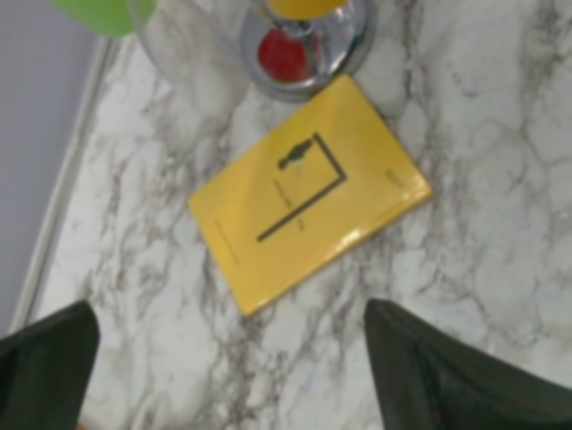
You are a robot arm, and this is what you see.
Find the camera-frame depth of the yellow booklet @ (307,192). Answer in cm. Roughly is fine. 49 cm
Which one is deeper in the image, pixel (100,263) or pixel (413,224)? pixel (100,263)
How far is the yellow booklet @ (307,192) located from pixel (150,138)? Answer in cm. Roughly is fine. 23 cm
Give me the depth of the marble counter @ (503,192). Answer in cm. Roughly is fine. 43 cm
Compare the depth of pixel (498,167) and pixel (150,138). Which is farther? pixel (150,138)
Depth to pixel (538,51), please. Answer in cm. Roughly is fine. 45 cm
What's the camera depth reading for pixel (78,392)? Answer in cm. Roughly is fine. 13 cm
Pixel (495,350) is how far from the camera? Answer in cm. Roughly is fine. 41 cm
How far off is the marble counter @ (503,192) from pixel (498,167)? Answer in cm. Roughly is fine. 2 cm
